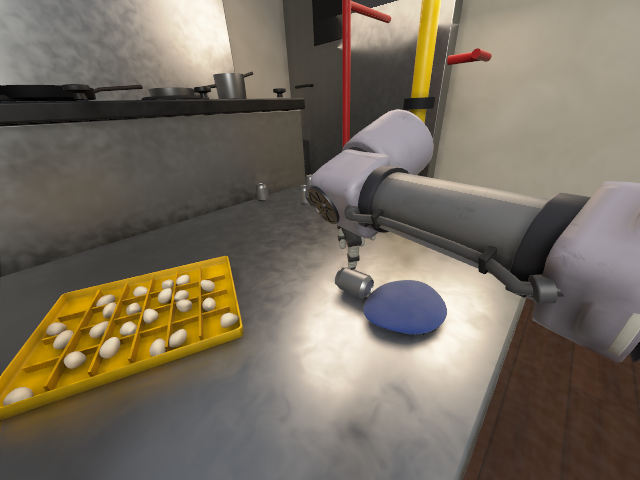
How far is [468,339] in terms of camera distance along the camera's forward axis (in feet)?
1.904

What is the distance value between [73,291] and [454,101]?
7.551ft

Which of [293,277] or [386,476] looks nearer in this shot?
[386,476]

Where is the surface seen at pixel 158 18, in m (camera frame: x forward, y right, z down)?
(1.728, -1.120, -1.536)

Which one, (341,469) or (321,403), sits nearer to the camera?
(341,469)

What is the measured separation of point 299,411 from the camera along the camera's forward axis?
458 mm

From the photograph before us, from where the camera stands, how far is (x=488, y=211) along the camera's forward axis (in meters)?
0.133

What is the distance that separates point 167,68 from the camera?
6.050ft

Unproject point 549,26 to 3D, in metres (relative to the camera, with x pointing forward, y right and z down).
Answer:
(1.359, 1.252, -1.165)

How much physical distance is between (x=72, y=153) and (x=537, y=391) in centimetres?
247.8

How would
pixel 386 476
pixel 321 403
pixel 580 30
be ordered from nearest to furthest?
pixel 386 476, pixel 321 403, pixel 580 30

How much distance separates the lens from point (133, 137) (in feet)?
3.884

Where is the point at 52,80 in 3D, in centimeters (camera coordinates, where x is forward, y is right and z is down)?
(147.5, -158.3, -94.4)

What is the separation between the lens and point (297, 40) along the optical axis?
2.367m

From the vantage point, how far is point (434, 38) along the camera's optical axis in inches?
53.42

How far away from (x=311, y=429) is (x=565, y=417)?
1494 millimetres

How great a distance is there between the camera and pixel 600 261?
89 mm

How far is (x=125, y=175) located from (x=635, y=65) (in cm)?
254.1

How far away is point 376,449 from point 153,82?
2.423 metres

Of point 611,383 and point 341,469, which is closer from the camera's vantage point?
point 341,469

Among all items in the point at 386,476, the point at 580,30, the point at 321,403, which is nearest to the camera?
the point at 386,476

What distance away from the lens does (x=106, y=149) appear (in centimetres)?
112.8

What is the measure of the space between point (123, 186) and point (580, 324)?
1.564 metres
